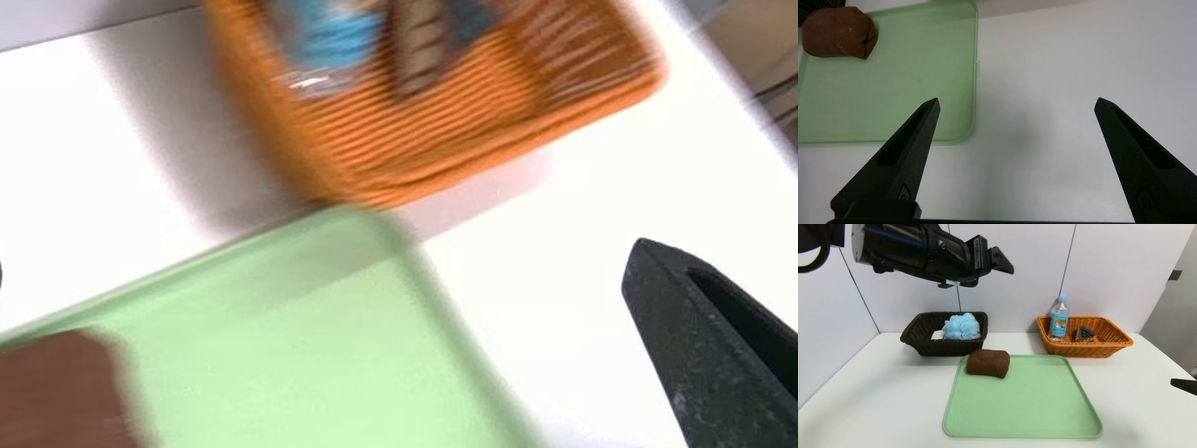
Which would the camera see as farther away: the point at 61,251 or the point at 433,375? Answer in a sentence.
Checking the point at 61,251 against the point at 433,375, the farther from the camera turns out to be the point at 433,375.
Tell me the depth offset from the point at 128,130 to the point at 676,38. Answer in a sentence.
The distance from the camera to the point at 676,38 exceeds that to the point at 128,130 by 308 mm.
At what distance from the camera does the dark brown rolled towel near 43,445 appear? Answer in a sentence.
Seen from the camera, the dark brown rolled towel near 43,445 lies at a depth of 331 mm.
If you measured from the camera, would the point at 565,405 or the point at 511,37 be closer? Answer in a sentence.
Between the point at 511,37 and the point at 565,405, the nearer to the camera turns out to be the point at 565,405.
